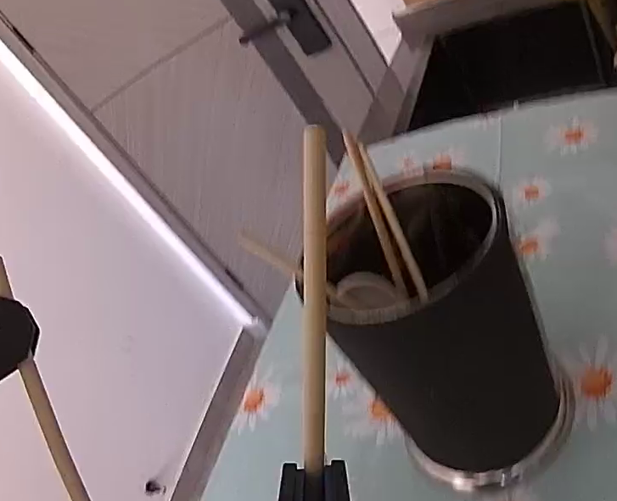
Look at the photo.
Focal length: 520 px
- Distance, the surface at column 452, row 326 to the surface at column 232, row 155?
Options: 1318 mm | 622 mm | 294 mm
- 1318 mm
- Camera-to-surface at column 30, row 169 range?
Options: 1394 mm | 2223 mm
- 1394 mm
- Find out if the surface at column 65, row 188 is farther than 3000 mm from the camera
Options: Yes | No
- No
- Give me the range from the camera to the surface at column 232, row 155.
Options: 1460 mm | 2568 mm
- 1460 mm
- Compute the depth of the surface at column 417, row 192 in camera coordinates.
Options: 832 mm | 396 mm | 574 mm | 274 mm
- 274 mm
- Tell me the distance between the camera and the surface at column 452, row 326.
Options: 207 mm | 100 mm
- 207 mm
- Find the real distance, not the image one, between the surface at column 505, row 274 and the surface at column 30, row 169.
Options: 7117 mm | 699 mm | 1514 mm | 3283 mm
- 1514 mm
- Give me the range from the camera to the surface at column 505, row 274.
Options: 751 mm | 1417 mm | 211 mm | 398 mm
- 211 mm
